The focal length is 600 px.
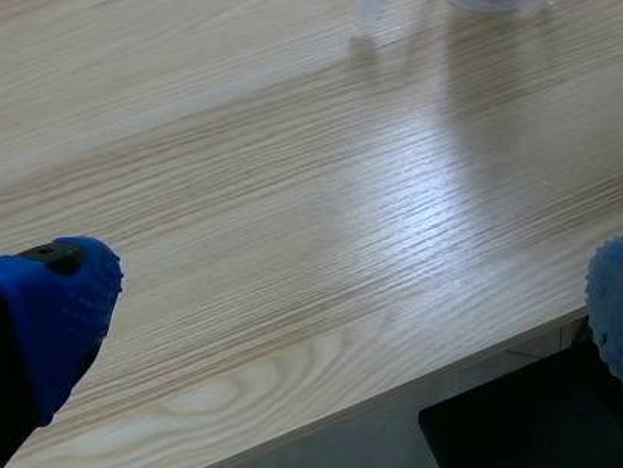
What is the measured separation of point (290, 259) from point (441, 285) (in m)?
0.076

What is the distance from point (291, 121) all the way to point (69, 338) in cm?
27.2

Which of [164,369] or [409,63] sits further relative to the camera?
[409,63]

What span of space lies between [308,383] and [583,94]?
22.4 centimetres

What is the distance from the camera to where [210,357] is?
0.285 m

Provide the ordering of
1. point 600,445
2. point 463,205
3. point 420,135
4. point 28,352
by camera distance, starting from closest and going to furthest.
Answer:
point 28,352 → point 463,205 → point 420,135 → point 600,445

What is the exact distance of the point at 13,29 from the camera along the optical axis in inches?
17.09

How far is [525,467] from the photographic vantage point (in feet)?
1.494

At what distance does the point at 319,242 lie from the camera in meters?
0.310

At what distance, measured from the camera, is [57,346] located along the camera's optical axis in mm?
96

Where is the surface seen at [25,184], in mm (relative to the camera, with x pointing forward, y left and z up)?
(355, 170, 30)

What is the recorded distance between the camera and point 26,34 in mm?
429

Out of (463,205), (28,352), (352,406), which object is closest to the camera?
(28,352)

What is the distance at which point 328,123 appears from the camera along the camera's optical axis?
351 mm

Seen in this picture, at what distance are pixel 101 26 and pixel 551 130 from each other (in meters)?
0.310

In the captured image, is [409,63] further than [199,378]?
Yes

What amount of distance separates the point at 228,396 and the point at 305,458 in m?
0.708

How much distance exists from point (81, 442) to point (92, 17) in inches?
11.95

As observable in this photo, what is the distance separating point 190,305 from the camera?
30.0 centimetres

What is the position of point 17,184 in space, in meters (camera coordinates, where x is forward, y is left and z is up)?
(0.356, 0.175, 0.030)

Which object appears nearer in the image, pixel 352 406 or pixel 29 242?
pixel 352 406

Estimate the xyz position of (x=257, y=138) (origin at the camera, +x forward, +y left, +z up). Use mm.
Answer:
(351, 31, 56)

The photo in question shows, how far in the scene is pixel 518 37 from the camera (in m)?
0.368
